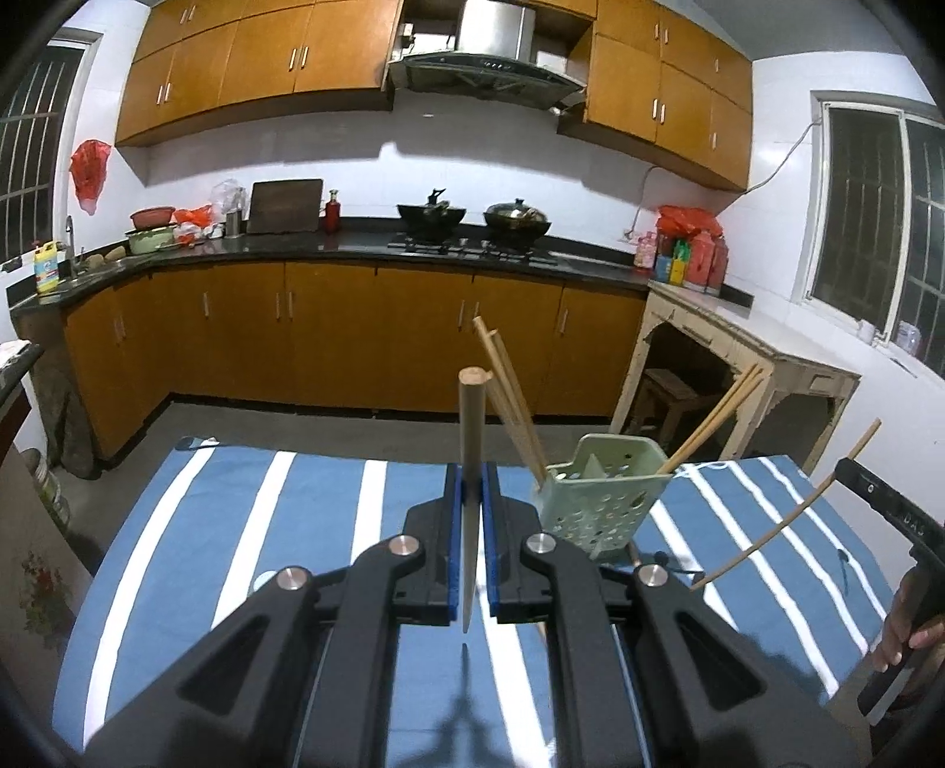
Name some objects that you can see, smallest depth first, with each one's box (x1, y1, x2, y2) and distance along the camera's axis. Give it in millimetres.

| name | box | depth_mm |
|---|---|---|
| green plastic basket | [536, 434, 672, 558] | 303 |
| wooden stool | [627, 369, 721, 450] | 1294 |
| black wok | [397, 190, 467, 244] | 1405 |
| red plastic bag | [174, 205, 213, 229] | 1422 |
| black gas stove | [387, 233, 558, 265] | 1452 |
| black wok | [484, 212, 551, 250] | 1504 |
| dark cutting board | [247, 179, 323, 234] | 1543 |
| red bottle | [683, 231, 715, 292] | 1562 |
| red bottle | [324, 190, 341, 234] | 1577 |
| red bottle | [706, 236, 729, 296] | 1665 |
| red plastic bag | [656, 206, 723, 238] | 1709 |

